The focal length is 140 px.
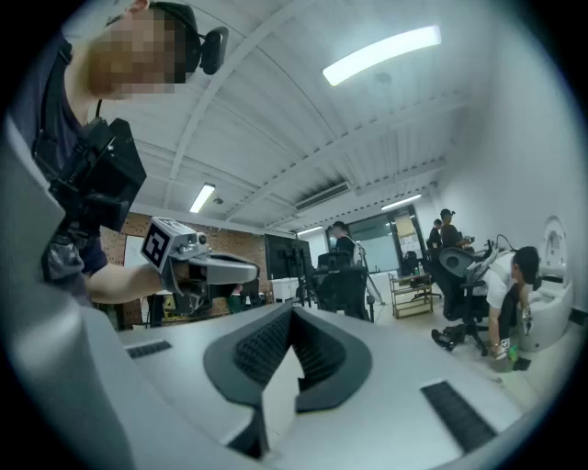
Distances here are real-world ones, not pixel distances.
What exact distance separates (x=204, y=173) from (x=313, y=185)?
2351 mm

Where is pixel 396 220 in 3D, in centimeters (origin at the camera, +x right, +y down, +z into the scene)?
(339.9, -38.3, 393.1)

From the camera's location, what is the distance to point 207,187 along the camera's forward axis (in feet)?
6.58

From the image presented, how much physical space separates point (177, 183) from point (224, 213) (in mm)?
1911

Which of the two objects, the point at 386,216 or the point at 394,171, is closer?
the point at 394,171

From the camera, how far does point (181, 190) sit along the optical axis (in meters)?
2.47

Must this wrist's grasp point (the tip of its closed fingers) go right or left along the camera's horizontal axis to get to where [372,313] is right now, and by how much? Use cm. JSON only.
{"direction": "right", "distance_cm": 81.6}

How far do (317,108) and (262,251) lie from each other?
425.5 cm

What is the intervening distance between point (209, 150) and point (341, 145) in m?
2.04

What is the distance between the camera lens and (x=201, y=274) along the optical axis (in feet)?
0.60

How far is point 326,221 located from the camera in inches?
198.89

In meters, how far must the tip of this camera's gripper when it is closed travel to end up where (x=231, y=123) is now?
2.13

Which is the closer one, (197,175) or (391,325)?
(391,325)

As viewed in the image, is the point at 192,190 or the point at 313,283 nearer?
the point at 313,283

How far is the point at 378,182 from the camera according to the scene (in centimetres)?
307.1

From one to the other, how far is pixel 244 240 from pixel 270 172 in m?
2.55

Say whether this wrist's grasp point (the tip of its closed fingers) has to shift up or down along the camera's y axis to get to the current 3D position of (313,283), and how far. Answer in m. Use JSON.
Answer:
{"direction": "down", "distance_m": 0.420}

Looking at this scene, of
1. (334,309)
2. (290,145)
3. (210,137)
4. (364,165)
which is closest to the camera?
(334,309)

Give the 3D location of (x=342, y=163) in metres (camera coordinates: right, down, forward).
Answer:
(0.965, -1.345, 2.470)

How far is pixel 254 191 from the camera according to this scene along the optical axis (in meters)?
3.02

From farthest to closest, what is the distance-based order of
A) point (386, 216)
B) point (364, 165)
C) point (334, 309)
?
point (386, 216) → point (364, 165) → point (334, 309)

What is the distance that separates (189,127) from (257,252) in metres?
3.91

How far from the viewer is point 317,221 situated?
524.1cm

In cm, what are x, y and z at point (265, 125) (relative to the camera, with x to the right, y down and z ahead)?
(-35.9, -143.3, 156.5)

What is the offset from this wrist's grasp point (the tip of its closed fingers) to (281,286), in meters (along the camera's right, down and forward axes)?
(-0.378, 1.804, 4.419)

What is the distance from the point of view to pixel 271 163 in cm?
231.8

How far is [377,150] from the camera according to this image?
6.904ft
